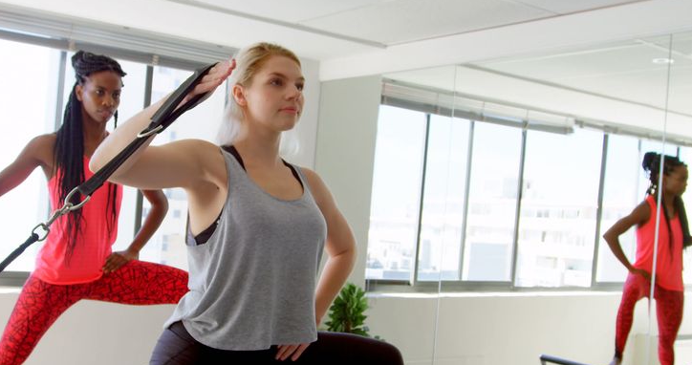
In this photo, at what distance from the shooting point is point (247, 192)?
199cm

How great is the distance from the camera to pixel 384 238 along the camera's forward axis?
455cm

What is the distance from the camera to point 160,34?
4.28m

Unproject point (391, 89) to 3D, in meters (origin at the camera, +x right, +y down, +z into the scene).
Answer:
(0.24, -0.50, 4.46)

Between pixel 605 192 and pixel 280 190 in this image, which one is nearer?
pixel 280 190

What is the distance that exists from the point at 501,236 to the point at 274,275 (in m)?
2.17

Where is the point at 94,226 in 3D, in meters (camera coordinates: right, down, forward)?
(-0.98, 0.17, 3.15)

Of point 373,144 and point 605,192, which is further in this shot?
point 373,144

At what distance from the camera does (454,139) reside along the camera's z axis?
4.18 metres

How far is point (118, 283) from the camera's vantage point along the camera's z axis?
3129mm

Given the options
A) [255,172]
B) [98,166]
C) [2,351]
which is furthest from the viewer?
[2,351]

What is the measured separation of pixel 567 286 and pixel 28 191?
105 inches

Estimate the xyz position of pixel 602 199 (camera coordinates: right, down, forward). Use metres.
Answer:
(1.07, 0.07, 3.53)

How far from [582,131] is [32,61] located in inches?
105

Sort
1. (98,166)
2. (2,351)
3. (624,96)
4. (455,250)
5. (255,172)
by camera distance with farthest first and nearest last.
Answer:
(455,250) > (624,96) > (2,351) > (255,172) > (98,166)

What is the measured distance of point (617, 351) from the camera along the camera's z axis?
340 centimetres

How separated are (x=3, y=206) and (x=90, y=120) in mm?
1181

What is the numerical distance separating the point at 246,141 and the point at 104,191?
1.37 m

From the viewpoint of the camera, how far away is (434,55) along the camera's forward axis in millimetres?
4195

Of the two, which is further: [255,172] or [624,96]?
[624,96]

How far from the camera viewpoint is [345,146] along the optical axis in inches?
188

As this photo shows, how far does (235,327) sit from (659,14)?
2218mm

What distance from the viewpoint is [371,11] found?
3690mm
